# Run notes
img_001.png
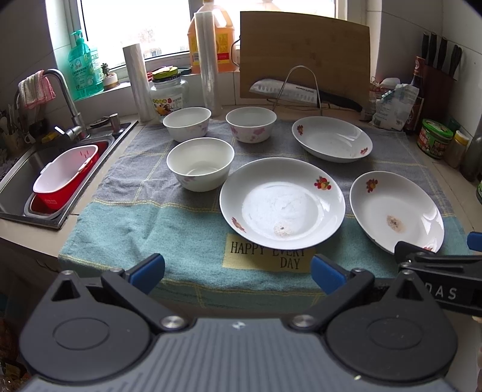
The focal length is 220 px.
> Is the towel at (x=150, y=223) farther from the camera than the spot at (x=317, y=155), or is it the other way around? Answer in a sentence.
The spot at (x=317, y=155) is farther.
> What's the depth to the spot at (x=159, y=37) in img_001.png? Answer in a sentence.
It's roughly 60.3 cm from the lens.
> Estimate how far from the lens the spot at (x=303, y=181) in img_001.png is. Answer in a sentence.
It's about 36.1 cm away.
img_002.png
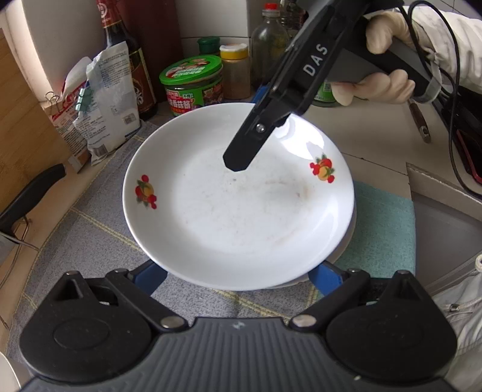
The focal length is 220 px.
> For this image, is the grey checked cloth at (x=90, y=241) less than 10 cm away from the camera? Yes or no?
No.
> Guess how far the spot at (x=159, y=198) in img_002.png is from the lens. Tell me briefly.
16.6 cm from the camera.
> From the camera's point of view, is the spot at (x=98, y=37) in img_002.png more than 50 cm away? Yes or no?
No.
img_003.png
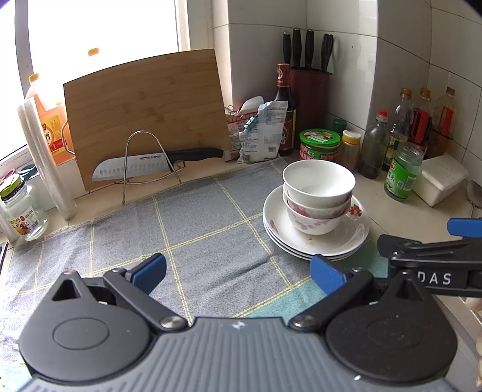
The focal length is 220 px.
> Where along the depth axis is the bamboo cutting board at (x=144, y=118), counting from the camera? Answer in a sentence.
It's roughly 42.2 cm from the lens.
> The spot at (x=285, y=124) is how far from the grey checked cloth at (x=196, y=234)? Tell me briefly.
About 34.6 cm apart.
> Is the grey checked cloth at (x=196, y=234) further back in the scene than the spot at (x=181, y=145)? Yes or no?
No.
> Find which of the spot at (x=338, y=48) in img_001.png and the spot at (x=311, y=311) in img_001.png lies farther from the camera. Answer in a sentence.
I think the spot at (x=338, y=48) in img_001.png.
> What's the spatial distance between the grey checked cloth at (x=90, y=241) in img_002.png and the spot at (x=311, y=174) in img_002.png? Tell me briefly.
Roughly 24.9 cm in a straight line.
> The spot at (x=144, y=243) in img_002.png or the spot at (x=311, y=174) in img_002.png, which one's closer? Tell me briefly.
the spot at (x=144, y=243) in img_002.png
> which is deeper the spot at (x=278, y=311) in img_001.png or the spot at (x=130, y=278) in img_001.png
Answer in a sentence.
The spot at (x=278, y=311) in img_001.png is the more distant one.
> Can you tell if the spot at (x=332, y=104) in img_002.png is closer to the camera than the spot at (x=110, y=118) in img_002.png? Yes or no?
No.
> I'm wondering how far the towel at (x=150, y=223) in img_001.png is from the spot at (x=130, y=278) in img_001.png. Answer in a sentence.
The distance is about 24.3 cm.
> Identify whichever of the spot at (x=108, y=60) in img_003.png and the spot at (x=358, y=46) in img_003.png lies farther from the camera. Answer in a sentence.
That's the spot at (x=108, y=60) in img_003.png.
